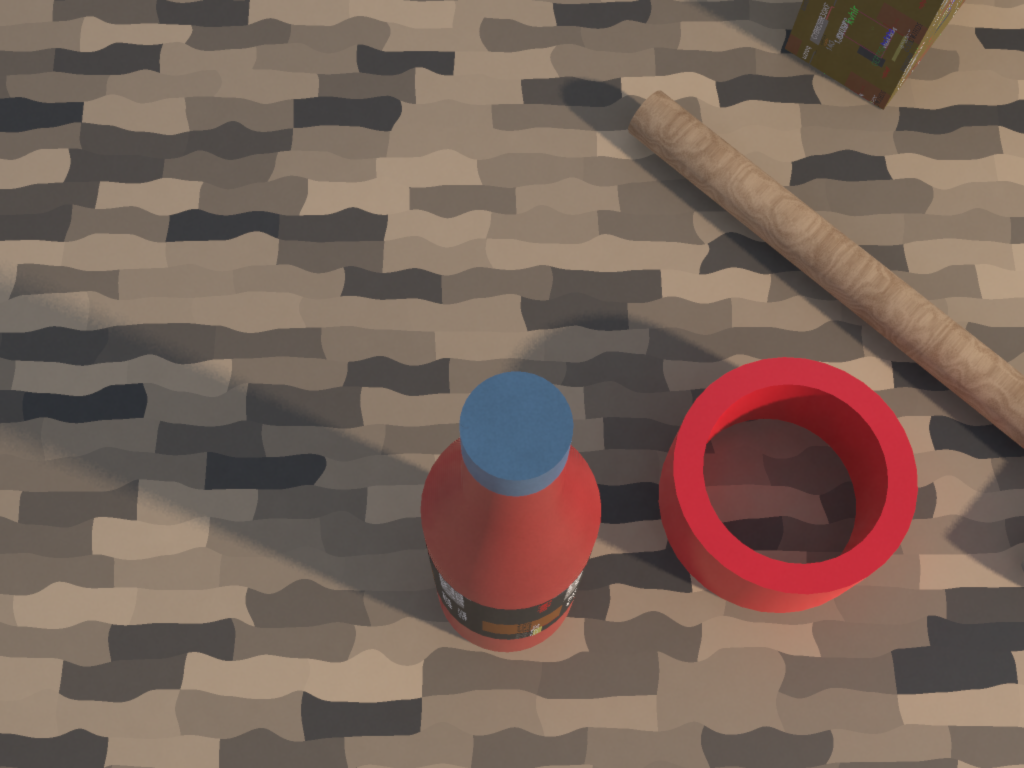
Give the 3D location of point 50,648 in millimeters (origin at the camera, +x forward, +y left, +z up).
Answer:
(539, 196, -112)

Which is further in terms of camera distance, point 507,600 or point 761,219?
point 761,219

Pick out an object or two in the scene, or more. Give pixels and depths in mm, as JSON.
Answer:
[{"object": "bottle", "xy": [510, 515], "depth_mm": 365}]

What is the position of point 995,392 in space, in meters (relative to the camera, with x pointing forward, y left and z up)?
(0.559, -0.213, -0.004)

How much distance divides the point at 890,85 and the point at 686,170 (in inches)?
4.31

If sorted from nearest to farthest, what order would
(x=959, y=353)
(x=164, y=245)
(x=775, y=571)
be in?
(x=775, y=571) < (x=959, y=353) < (x=164, y=245)

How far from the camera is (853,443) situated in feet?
1.808

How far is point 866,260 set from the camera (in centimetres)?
57.8

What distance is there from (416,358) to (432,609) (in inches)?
4.55

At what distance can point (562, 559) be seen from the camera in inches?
15.88

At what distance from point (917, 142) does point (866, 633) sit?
0.245 m

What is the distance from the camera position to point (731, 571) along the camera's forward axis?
50.7cm

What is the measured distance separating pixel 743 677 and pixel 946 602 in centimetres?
9.6

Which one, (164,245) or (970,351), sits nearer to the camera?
(970,351)

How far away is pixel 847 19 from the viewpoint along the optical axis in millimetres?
595

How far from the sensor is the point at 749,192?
1.930 feet

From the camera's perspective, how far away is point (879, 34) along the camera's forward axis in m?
0.589

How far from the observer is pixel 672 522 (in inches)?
21.22
